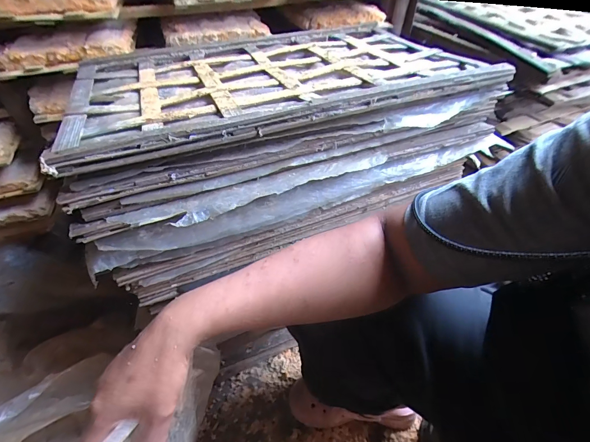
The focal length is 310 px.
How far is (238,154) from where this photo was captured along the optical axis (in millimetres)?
333

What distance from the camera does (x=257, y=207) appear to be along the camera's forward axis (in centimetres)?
38.1

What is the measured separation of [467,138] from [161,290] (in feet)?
1.54

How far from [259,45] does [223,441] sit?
78.8cm

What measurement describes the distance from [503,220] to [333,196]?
0.707 feet

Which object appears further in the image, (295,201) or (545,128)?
(545,128)

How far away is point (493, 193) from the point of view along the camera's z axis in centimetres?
23.5

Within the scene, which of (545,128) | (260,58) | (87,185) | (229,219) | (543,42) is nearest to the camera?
(87,185)

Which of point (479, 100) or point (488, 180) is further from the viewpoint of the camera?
point (479, 100)

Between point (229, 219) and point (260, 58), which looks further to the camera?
point (260, 58)

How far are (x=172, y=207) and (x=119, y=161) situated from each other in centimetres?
6.8

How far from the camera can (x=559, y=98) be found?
643 mm

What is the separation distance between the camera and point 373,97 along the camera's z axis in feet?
1.15

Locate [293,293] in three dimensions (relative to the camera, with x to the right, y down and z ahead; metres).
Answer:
(-0.002, 0.066, 0.284)

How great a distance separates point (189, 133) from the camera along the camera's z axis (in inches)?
11.74

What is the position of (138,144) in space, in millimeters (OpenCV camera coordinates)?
(-145, -71, 290)

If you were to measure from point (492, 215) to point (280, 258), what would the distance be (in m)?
0.18

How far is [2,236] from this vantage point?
806mm

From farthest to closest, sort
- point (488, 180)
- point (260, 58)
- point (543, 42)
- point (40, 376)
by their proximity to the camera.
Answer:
1. point (543, 42)
2. point (40, 376)
3. point (260, 58)
4. point (488, 180)

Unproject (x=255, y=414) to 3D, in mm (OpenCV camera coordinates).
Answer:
(-85, 413, 666)

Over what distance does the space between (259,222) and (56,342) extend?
56.9cm

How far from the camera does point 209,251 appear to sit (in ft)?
1.34

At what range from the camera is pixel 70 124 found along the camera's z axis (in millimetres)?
342
